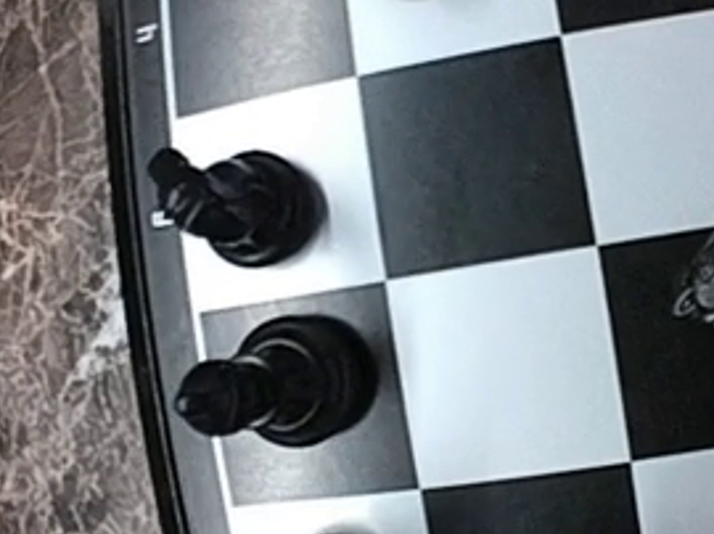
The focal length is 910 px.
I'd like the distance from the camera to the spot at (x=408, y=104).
Depth: 5.3 inches.

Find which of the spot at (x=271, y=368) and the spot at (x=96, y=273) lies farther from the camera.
The spot at (x=96, y=273) is the more distant one.

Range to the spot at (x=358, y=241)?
Close to 5.4 inches.

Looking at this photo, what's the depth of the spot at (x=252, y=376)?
It's roughly 4.5 inches from the lens.

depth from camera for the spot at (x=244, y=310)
5.6 inches, roughly.

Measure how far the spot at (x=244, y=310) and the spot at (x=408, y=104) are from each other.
approx 1.6 inches

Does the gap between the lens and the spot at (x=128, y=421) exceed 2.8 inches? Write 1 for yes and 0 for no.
1

